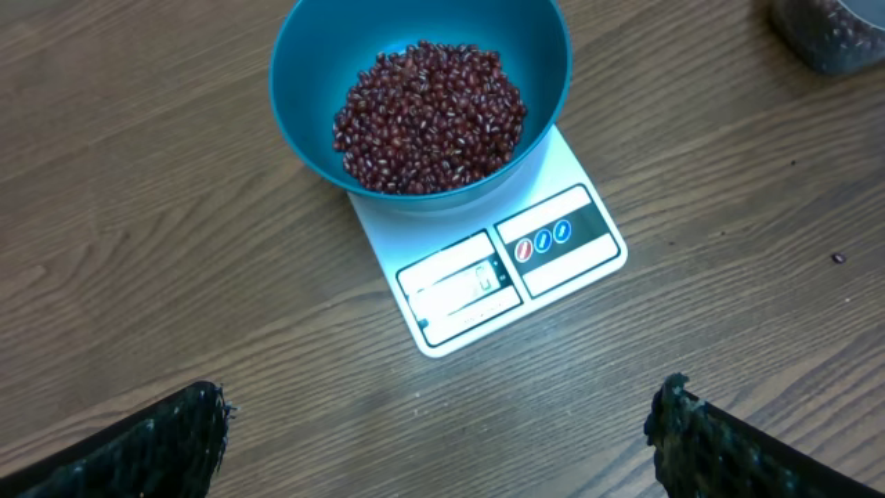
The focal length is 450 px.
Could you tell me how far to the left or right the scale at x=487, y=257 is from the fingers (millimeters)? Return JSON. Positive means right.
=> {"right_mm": 29}
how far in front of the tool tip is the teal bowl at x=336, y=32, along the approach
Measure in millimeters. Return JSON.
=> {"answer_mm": 249}
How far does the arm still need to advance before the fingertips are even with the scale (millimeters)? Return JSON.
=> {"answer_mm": 194}
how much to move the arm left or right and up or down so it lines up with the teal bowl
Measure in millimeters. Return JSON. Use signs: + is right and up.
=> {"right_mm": -69, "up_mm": 72}
